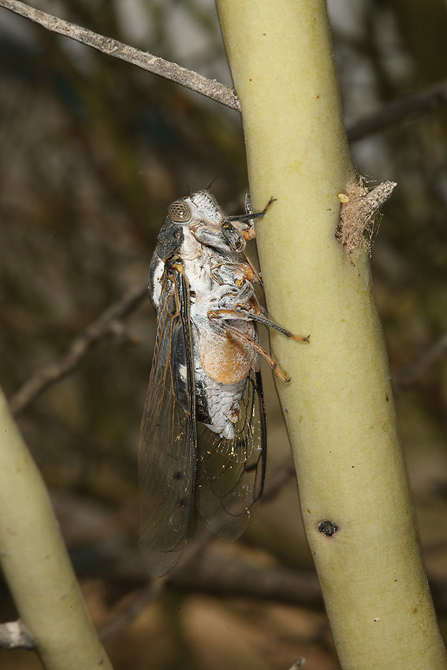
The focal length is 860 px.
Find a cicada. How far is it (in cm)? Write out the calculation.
Location: (202, 380)
Endpoints: (164, 572), (211, 197)
Size in pixels = sqrt((211 - 164)**2 + (572 - 197)**2) = 378 px
Real size ~ 3.7 cm
Distance from the camera = focal length * real size / size in pixels = 860 * 3.7 / 378 = 8.4 cm
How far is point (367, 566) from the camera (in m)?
0.060
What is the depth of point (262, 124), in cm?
5.6
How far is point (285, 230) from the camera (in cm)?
5.8
